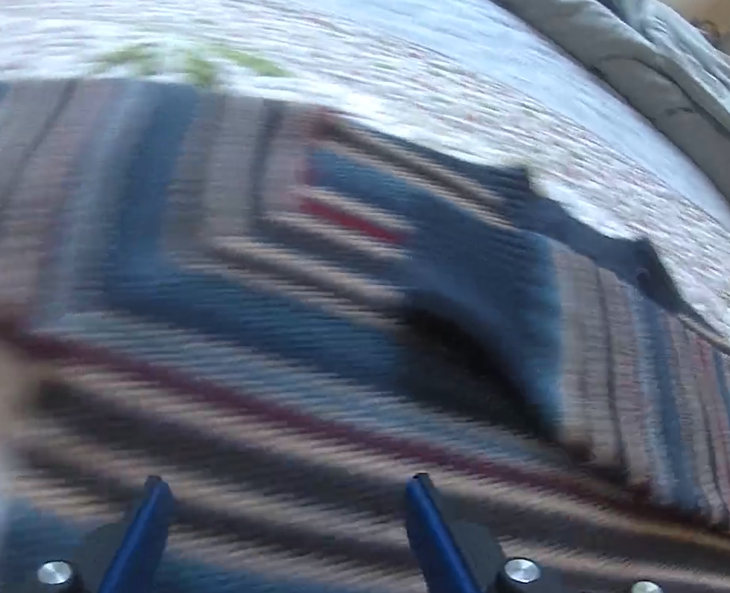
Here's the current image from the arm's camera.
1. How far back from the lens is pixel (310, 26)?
374 mm or so.
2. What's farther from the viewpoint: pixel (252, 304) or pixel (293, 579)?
The farther one is pixel (252, 304).
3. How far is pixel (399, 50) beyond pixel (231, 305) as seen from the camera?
I'd say 242 mm.
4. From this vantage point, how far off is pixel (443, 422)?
Close to 174 mm.
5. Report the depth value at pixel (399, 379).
Close to 177 mm.
